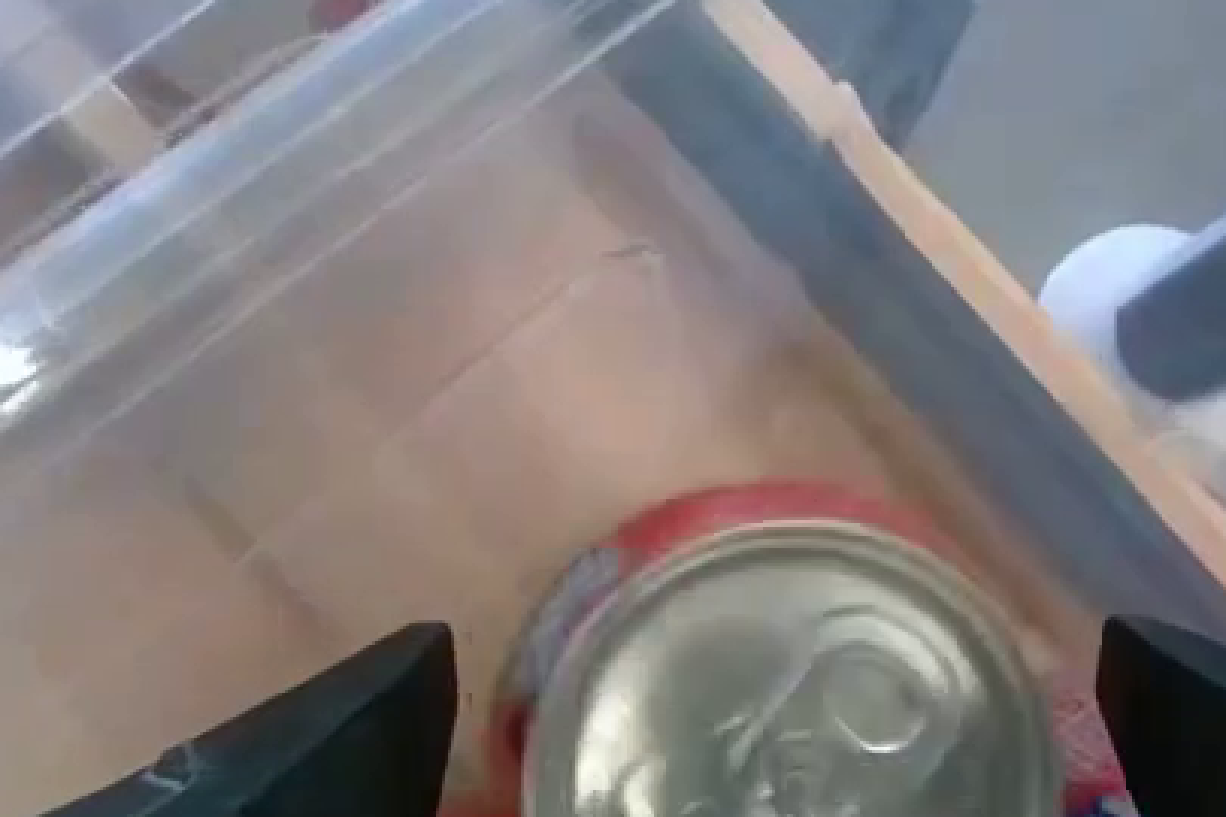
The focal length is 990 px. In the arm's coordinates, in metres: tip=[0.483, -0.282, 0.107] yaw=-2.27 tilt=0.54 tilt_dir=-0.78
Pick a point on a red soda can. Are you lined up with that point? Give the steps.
Red soda can: at (788, 785)
Where the gripper would land: (801, 678)
Offset right in the image ~ -0.002 m
Offset up in the image ~ -0.011 m
Image right, in the arm's axes = (cos(yaw), sin(yaw)) = (cos(-2.27), sin(-2.27)) = (-0.644, -0.765)
Image up, in the arm's axes = (-sin(yaw), cos(yaw)) = (0.765, -0.644)
Move = offset right * image right + offset up * image up = -0.002 * (-0.644, -0.765) + (-0.011) * (0.765, -0.644) = (-0.007, 0.009) m
New position = tip + move = (0.483, -0.282) + (-0.007, 0.009) = (0.476, -0.273) m
Distance to move = sqrt((-0.007)**2 + 0.009**2) = 0.011 m
Lined up (within 0.02 m)? 0.011 < 0.02, so yes
